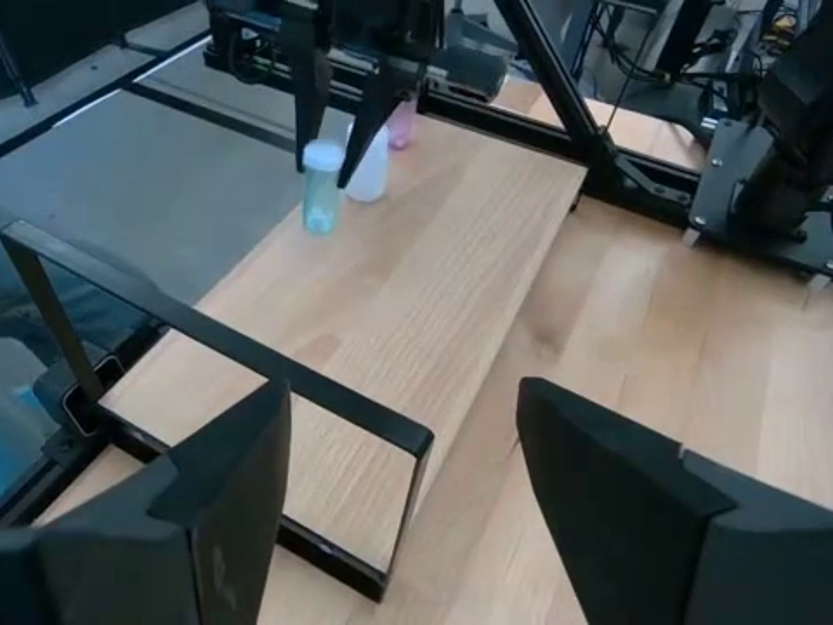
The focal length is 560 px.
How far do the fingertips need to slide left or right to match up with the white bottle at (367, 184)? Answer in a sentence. The arm's lateral step to align the jaws with the white bottle at (367, 184) is 0.4 in left.
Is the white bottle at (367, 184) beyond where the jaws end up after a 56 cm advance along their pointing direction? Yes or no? No.
